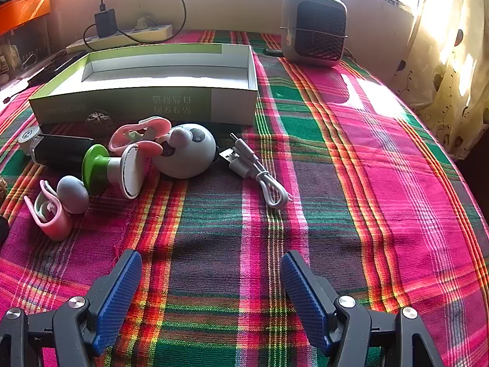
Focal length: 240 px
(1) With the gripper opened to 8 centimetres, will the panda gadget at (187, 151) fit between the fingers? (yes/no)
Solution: Yes.
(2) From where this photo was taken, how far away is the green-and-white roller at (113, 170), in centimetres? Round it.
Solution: 13 centimetres.
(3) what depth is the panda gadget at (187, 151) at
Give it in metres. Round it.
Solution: 0.16 metres.
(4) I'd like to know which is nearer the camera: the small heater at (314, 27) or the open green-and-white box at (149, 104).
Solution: The open green-and-white box.
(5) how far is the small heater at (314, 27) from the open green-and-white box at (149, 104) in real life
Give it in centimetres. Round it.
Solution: 30 centimetres.
